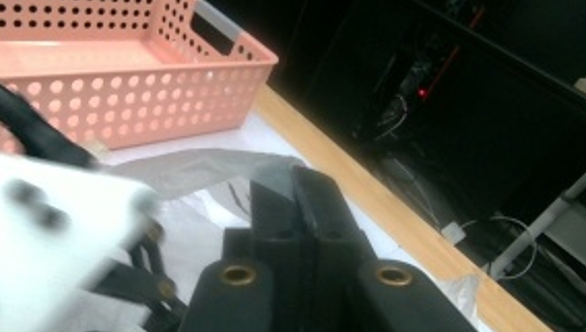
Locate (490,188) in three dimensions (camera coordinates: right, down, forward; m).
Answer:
(0.737, 0.089, 1.755)

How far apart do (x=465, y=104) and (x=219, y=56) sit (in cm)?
160.1

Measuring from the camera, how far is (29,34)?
17.90 inches

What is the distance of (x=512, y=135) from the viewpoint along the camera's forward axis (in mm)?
1696

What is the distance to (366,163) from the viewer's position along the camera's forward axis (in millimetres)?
1972

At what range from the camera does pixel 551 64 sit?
1.72m

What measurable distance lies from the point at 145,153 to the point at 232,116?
0.11 m

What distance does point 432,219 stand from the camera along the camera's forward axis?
1.81 metres

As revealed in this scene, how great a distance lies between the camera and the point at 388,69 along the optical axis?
5.896 feet

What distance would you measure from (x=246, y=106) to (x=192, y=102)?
0.242ft

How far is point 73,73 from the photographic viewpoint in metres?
0.29

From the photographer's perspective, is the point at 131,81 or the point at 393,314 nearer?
the point at 393,314

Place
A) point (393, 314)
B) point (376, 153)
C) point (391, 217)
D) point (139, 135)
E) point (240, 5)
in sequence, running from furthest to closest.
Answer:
1. point (376, 153)
2. point (240, 5)
3. point (391, 217)
4. point (139, 135)
5. point (393, 314)

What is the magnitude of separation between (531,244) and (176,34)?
1.43 m

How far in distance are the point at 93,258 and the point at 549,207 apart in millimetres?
1639

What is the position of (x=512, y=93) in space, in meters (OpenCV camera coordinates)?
(0.792, -0.259, 1.715)

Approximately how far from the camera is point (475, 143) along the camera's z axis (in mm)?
1842

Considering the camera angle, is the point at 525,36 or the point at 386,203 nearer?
the point at 386,203

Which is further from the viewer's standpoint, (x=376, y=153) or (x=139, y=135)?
(x=376, y=153)

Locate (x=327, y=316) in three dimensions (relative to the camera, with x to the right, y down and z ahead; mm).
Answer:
(6, 27, 80)

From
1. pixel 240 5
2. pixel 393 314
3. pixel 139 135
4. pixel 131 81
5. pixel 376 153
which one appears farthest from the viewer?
pixel 376 153

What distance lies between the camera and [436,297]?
0.07 m

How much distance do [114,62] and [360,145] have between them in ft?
4.88
